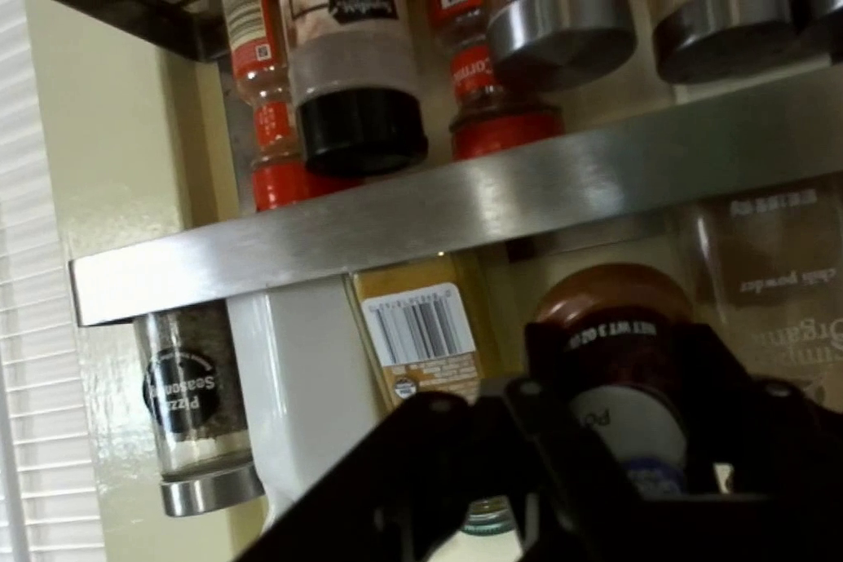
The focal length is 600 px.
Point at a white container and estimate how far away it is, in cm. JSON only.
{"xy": [301, 383], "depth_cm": 20.5}
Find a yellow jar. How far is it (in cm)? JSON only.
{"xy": [423, 325], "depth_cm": 19.2}
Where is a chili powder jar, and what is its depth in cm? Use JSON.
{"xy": [786, 302], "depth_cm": 15.7}
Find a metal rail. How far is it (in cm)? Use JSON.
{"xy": [549, 196], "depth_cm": 16.0}
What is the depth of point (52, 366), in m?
0.459
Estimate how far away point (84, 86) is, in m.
0.300
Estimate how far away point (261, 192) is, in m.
0.226
